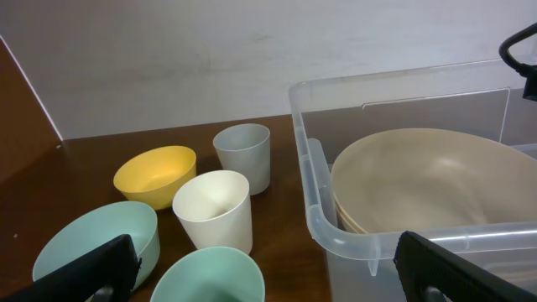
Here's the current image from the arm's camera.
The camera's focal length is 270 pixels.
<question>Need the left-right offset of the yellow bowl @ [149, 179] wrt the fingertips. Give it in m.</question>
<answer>left by 0.196</answer>
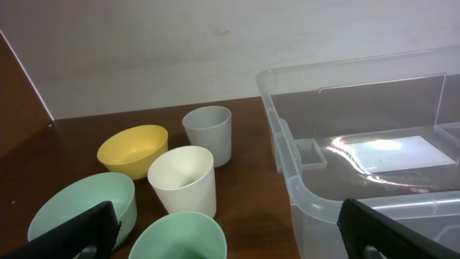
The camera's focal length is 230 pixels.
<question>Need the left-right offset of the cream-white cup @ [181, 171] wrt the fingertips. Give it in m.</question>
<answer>left by 0.065</answer>
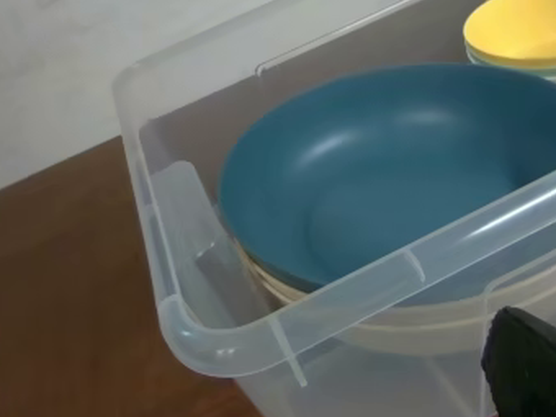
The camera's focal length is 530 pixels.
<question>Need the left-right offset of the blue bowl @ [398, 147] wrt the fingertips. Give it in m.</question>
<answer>right by 0.108</answer>
